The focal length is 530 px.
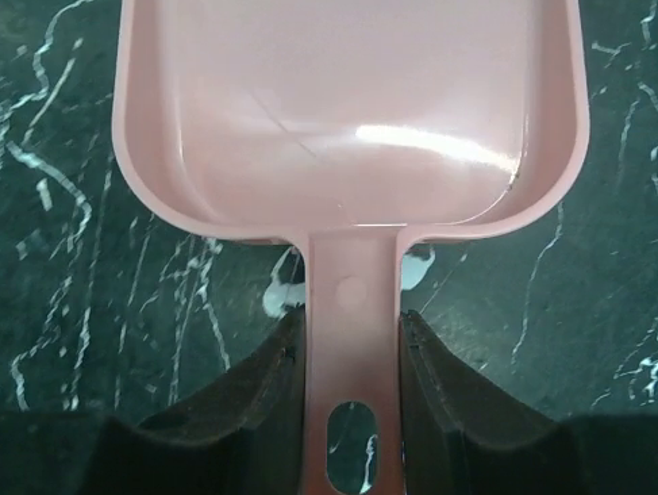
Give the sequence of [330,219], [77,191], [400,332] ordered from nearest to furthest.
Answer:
[400,332] → [330,219] → [77,191]

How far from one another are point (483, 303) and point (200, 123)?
0.419 ft

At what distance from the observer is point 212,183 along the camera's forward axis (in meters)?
0.188

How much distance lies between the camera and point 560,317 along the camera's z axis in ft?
0.691

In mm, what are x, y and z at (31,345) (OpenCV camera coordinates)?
(-118, 39, 216)

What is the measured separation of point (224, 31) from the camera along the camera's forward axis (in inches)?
7.49

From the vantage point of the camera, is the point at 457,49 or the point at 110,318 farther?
the point at 110,318

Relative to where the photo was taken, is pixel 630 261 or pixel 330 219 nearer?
pixel 330 219

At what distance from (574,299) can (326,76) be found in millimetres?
132

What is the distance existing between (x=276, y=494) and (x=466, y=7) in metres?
0.174

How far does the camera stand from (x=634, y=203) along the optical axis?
0.665ft

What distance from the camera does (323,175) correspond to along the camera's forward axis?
0.623ft

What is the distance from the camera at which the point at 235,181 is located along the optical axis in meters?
0.188

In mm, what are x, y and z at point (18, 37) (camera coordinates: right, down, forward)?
(-112, -76, 197)

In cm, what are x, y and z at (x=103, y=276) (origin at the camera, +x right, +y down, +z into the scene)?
(-8.8, 1.1, 21.1)

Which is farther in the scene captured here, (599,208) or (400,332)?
(599,208)

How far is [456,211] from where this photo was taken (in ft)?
0.607

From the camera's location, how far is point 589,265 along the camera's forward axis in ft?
0.679

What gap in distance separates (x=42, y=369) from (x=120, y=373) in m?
0.031

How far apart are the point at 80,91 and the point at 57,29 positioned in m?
0.023

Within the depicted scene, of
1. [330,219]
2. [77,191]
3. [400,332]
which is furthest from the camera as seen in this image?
[77,191]

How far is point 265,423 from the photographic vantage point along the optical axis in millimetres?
74
